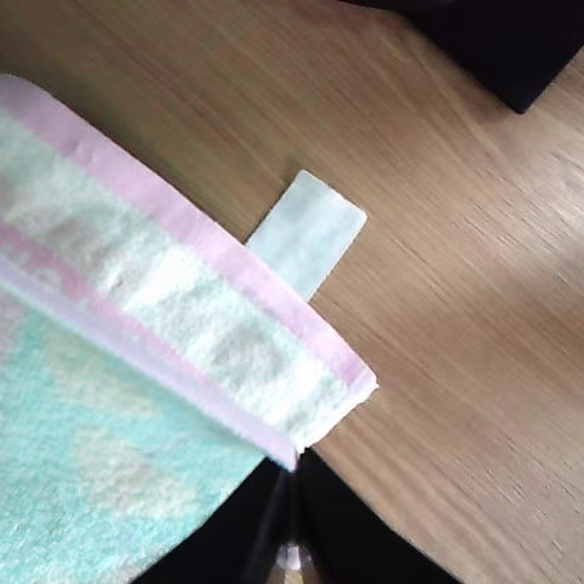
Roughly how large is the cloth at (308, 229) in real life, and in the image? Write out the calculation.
Real size ≈ 3.6 cm
Opposite edges: (276, 272), (336, 193)
Size in the image = √((336 - 276)² + (272 - 193)²) = 99 px
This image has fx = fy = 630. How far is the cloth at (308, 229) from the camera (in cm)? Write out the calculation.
Distance from the camera = focal length × real size / size in the image = 630 × 3.6 / 99 = 22.9 cm
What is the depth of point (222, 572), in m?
0.08
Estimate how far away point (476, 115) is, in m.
0.23
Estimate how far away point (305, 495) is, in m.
0.11
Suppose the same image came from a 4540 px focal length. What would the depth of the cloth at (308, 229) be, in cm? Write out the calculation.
Distance from the camera = focal length × real size / size in the image = 4540 × 3.6 / 99 = 165.1 cm
